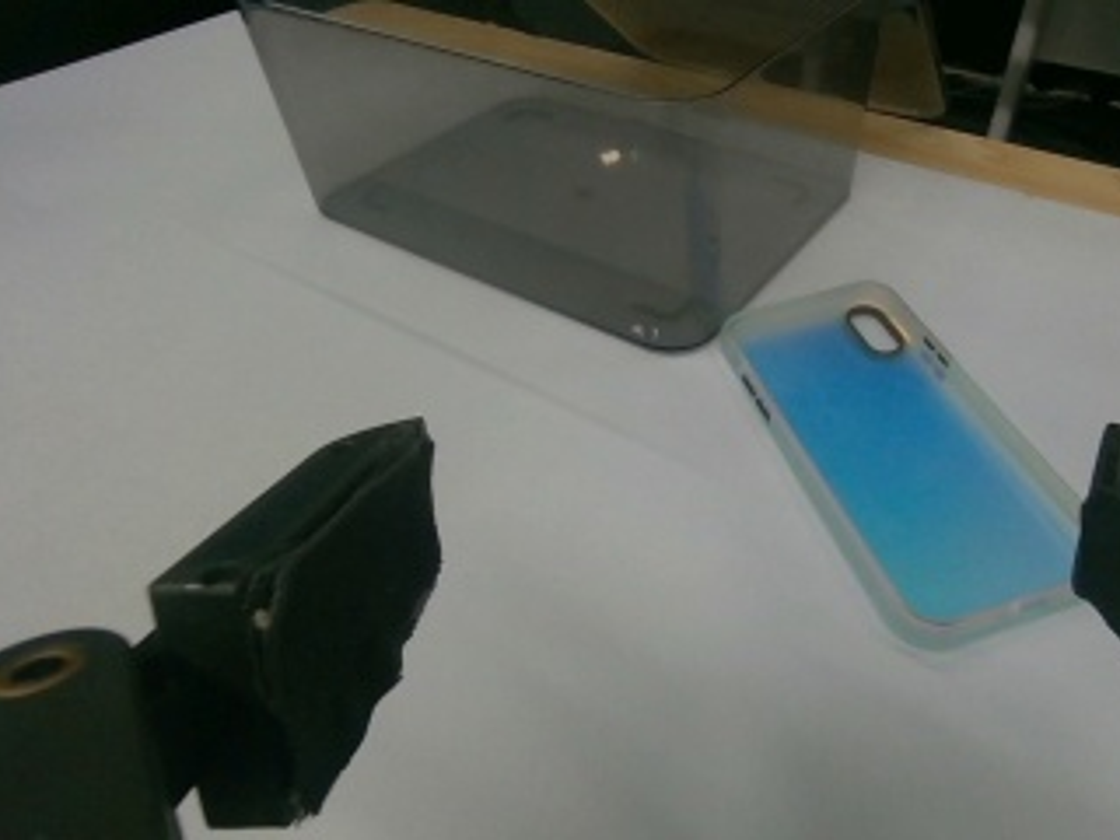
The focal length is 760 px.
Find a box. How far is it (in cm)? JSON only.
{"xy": [589, 148], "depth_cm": 24.7}
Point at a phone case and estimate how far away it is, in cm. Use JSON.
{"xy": [943, 502], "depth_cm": 23.9}
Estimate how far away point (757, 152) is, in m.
0.264
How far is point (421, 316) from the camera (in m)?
0.311
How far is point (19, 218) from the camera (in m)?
0.372
